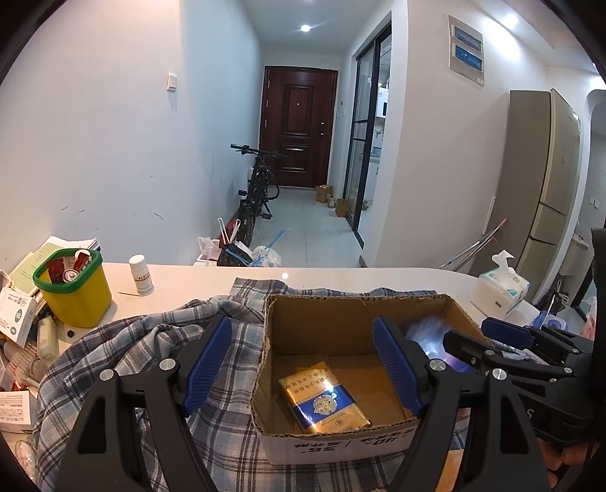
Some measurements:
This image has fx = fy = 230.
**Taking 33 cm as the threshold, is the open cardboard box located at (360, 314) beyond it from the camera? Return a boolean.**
False

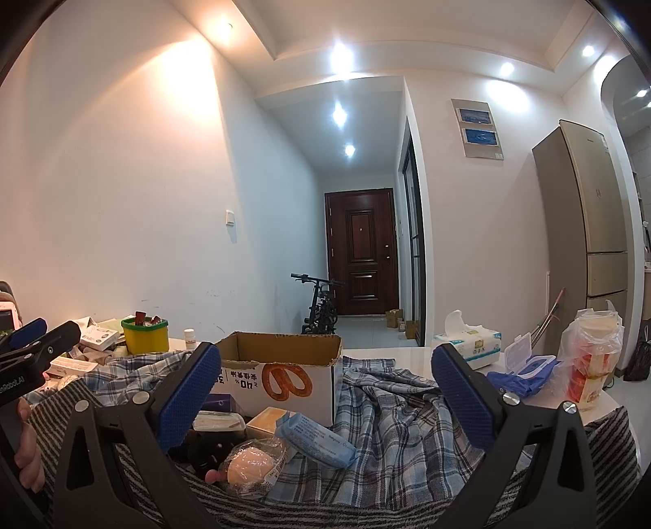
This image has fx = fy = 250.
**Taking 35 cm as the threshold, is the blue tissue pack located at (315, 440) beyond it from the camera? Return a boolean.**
False

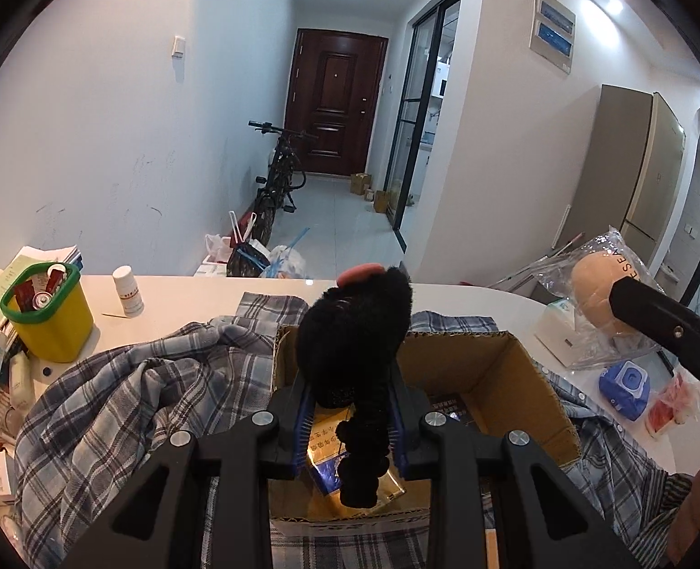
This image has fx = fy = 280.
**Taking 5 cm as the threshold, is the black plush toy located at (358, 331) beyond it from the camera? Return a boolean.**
True

